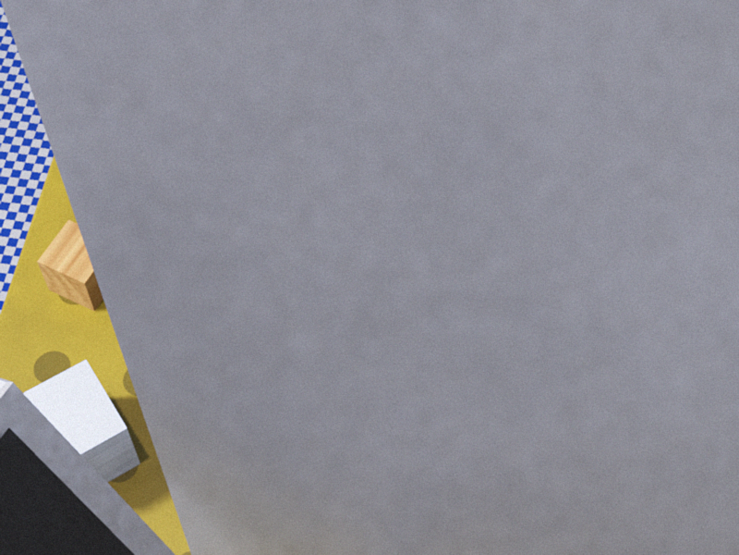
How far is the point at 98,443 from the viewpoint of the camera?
473mm

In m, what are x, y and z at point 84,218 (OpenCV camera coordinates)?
(-0.061, -0.013, 0.267)

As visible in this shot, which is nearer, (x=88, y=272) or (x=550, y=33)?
(x=550, y=33)

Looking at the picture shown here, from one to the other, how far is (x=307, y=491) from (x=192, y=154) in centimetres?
17.2

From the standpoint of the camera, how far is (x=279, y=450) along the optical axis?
1.188ft

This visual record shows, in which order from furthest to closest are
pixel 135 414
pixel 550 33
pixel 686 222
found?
pixel 135 414 > pixel 686 222 > pixel 550 33

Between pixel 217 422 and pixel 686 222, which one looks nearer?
pixel 686 222

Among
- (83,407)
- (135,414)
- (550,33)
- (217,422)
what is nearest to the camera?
(550,33)

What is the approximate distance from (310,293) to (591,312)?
63mm

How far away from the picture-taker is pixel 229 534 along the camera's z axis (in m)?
0.432

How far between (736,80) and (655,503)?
0.607 feet

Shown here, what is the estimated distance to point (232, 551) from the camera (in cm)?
44.8

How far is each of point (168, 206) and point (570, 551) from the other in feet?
0.677

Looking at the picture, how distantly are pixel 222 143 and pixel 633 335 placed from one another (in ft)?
0.340

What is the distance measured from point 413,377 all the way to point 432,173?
0.087 m

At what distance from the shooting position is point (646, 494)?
354 millimetres

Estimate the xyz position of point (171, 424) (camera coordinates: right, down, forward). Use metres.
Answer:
(-0.057, 0.042, 0.356)

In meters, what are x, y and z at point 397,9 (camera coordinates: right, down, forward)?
(0.005, -0.043, 0.200)

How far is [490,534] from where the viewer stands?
0.398 meters

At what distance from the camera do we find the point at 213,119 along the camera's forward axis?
0.231 metres

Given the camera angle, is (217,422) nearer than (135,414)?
Yes

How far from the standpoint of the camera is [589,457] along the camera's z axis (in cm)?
33.8

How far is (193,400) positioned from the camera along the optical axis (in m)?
0.340
